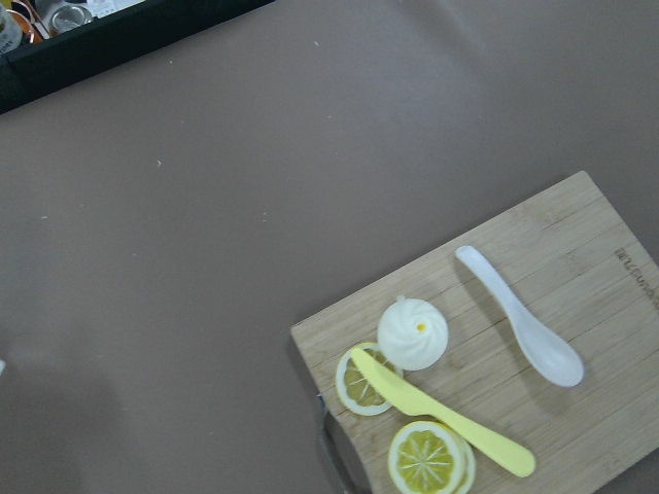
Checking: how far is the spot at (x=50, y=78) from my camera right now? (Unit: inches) 19.9
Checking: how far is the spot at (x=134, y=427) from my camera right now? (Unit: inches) 16.1
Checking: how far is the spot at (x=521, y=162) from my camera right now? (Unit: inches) 19.7
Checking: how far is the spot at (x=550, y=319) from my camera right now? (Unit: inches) 17.2
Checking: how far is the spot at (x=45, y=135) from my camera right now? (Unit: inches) 19.8
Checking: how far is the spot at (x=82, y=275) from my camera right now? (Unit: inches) 17.8
